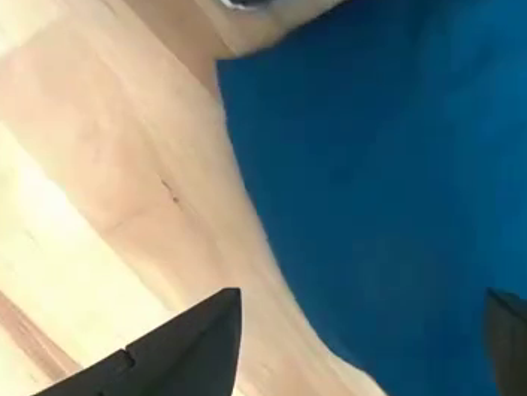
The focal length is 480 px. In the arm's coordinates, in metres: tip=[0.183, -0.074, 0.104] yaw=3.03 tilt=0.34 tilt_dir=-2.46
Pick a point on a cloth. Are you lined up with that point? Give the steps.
Cloth: pixel (439, 117)
Spot straight below the gripper: (284, 232)
Offset right in the image ≈ 0.049 m
Offset up in the image ≈ 0.049 m
Image right, in the arm's axes = (cos(yaw), sin(yaw)) = (cos(3.03), sin(3.03)) = (-0.994, 0.111)
Image up, in the arm's axes = (-sin(yaw), cos(yaw)) = (-0.111, -0.994)
Move = offset right × image right + offset up × image up = 0.049 × (-0.994, 0.111) + 0.049 × (-0.111, -0.994) = (-0.054, -0.043) m
Goal = tip + move = (0.183, -0.074) + (-0.054, -0.043) = (0.129, -0.117) m
Length of the move = √((-0.054)² + (-0.043)²) = 0.069 m
Lined up (within 0.02 m)? 0.069 ≥ 0.02, so no
